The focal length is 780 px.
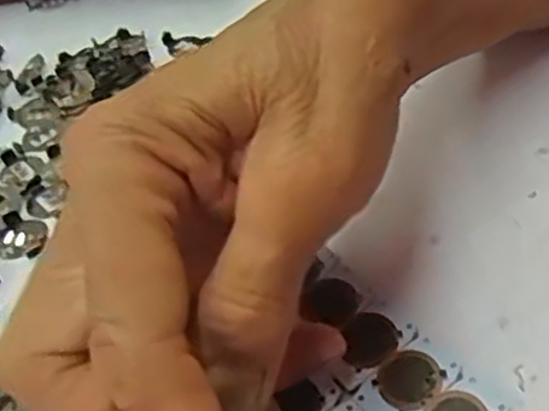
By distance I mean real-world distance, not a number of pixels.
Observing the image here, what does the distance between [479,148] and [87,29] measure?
19.1 cm

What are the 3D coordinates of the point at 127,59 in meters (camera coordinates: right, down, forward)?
(-0.062, -0.063, 0.341)

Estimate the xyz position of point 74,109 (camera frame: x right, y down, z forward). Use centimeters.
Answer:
(-8.2, -4.0, 33.2)

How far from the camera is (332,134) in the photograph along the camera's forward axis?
0.176 m

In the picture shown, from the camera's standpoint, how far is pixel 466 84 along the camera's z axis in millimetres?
306

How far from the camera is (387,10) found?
201 mm

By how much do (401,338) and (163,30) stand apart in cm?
19.4

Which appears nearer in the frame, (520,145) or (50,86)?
(520,145)

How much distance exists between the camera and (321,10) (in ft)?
0.640

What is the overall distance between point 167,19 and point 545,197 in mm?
195

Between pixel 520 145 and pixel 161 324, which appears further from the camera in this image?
pixel 520 145

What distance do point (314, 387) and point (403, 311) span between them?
0.036 m

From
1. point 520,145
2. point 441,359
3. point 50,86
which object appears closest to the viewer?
point 441,359

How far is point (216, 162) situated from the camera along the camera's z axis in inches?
7.27

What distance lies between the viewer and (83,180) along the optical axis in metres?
0.176

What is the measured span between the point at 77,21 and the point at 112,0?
2.2 cm

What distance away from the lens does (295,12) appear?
19.3cm

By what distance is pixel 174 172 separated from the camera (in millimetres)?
179

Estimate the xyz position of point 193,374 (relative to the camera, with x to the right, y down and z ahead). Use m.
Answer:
(-0.017, 0.036, 0.172)

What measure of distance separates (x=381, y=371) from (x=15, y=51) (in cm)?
23.2

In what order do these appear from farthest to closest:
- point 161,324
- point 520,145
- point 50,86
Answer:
point 50,86
point 520,145
point 161,324

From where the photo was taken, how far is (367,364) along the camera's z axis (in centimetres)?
22.8
